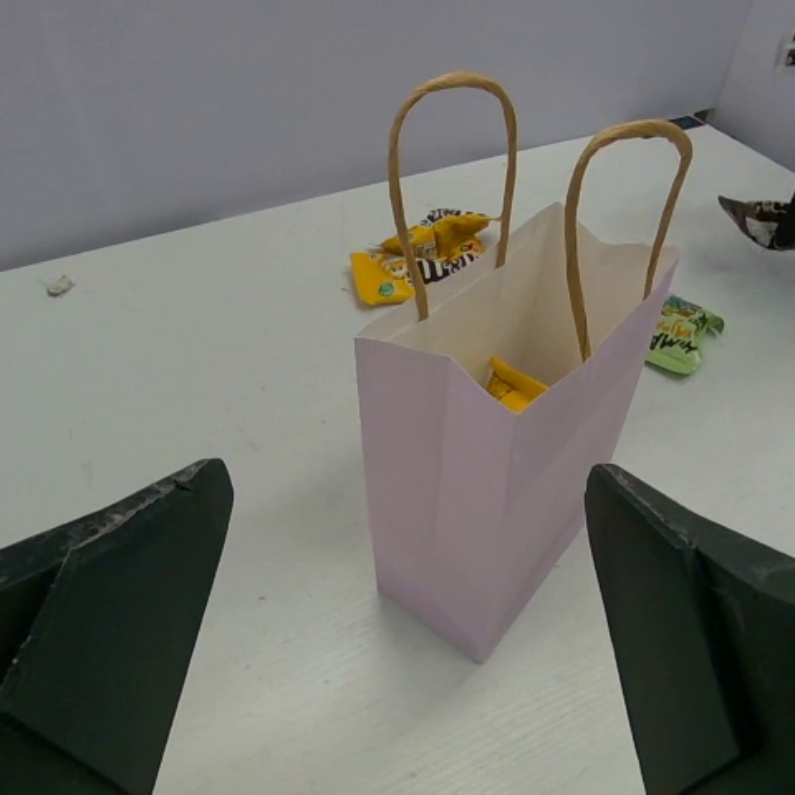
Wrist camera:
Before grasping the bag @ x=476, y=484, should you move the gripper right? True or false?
True.
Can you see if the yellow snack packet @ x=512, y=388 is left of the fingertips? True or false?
False.
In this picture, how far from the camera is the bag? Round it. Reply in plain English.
I'd estimate 27 centimeters.
